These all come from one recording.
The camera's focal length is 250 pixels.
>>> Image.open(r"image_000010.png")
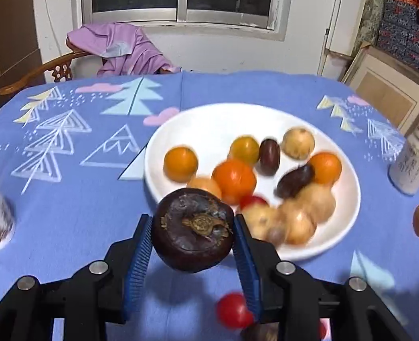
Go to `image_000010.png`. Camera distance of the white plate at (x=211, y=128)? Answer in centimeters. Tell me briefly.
The camera is 34.9 cm from the white plate at (x=211, y=128).
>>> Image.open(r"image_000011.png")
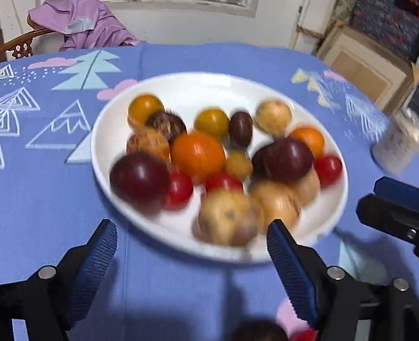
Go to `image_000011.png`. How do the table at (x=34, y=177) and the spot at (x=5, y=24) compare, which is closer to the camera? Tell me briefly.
The table at (x=34, y=177) sits closer.
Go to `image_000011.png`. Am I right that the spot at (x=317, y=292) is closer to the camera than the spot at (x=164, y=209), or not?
yep
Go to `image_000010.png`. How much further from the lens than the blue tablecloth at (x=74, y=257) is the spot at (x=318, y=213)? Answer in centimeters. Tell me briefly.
Depth difference is 3.4 cm.
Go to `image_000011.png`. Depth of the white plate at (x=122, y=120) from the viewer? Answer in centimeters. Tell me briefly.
Maybe 24.1 cm.
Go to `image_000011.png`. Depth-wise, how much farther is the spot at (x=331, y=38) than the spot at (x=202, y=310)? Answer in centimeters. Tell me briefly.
107.7 cm.
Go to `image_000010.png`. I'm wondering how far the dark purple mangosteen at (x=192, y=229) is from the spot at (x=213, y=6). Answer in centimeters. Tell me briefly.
142.4 cm or so.
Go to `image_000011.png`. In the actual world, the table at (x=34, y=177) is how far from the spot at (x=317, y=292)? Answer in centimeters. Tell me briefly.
Somewhere around 24.4 cm.
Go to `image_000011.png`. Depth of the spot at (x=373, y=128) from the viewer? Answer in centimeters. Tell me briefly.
I'd say 38.3 cm.
